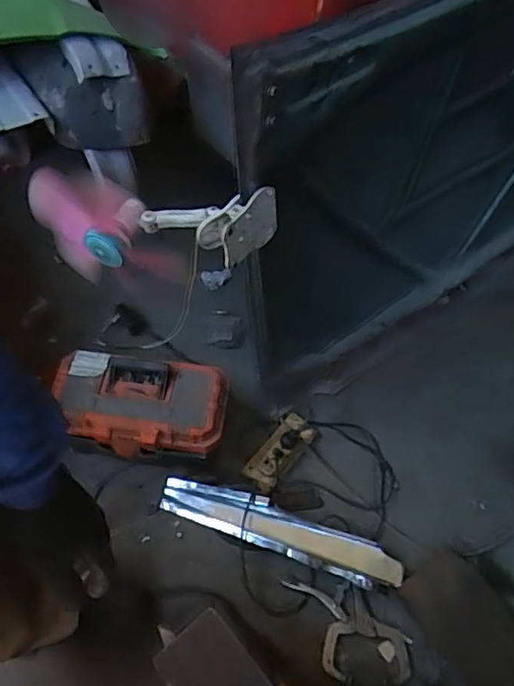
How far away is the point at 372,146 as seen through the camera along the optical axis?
109.2cm

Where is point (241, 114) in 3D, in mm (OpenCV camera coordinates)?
(-23, -327, 805)

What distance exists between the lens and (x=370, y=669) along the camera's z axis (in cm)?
113.1

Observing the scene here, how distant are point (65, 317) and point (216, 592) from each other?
0.812 metres

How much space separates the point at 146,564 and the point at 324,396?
0.579m

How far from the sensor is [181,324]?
4.837ft

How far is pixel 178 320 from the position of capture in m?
1.449

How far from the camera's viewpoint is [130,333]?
59.29 inches

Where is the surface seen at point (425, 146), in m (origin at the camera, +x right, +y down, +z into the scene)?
(0.349, -0.411, 1.206)

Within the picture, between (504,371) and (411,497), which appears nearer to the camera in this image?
(411,497)

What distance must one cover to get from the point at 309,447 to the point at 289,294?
0.381m

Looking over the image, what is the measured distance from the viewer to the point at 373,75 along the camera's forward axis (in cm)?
96.5

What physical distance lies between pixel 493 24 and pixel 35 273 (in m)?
1.178

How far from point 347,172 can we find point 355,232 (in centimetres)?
15.4

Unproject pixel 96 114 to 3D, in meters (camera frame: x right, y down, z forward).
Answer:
(-0.311, -0.443, 1.069)

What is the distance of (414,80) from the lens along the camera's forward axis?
3.458ft

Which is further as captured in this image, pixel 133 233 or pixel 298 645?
pixel 298 645

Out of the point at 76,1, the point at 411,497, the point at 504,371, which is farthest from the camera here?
the point at 504,371

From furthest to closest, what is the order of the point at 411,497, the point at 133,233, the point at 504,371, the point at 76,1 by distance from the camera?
the point at 504,371 → the point at 411,497 → the point at 76,1 → the point at 133,233

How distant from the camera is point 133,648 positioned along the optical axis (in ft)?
3.560

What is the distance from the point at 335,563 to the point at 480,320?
0.817m

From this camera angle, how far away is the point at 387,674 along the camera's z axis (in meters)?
1.129

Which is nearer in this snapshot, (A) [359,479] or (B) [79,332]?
(A) [359,479]
